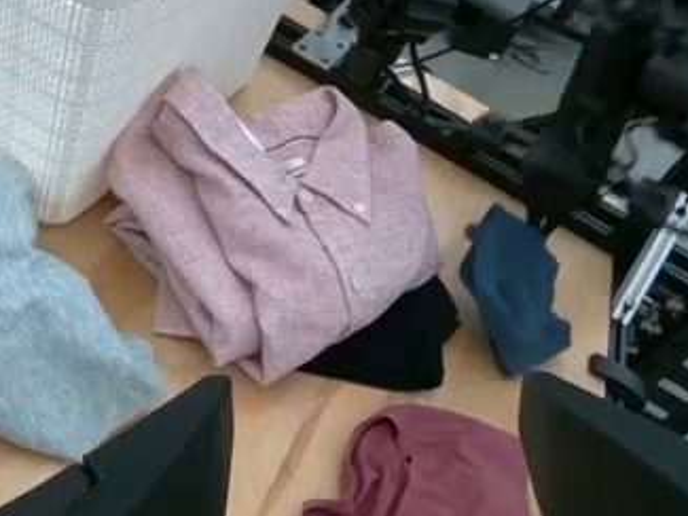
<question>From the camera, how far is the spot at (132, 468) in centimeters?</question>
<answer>7.1</answer>
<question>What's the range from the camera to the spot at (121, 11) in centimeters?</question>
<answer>37.6</answer>
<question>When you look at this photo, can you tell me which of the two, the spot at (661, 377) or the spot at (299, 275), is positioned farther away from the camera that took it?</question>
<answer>spot at (661, 377)</answer>
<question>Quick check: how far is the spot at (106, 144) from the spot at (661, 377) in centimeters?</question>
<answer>71.7</answer>
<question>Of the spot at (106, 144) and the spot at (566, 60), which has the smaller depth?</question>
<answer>spot at (106, 144)</answer>
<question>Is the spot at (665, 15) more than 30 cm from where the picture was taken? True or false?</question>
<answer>true</answer>
